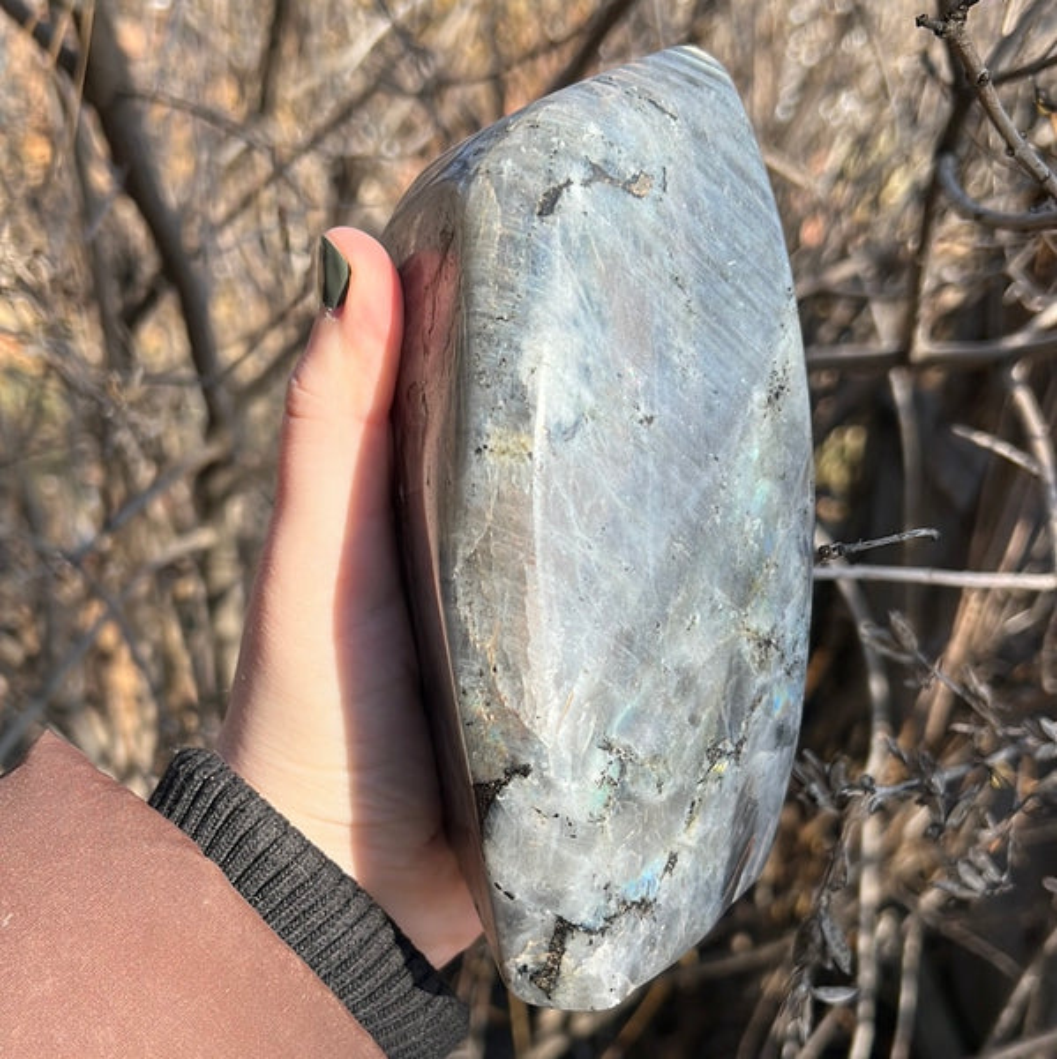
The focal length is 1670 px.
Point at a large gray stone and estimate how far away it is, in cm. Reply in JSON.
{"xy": [602, 514], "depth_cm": 30.9}
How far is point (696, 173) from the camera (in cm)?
32.4
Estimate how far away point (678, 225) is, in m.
0.320
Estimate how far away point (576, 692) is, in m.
0.308
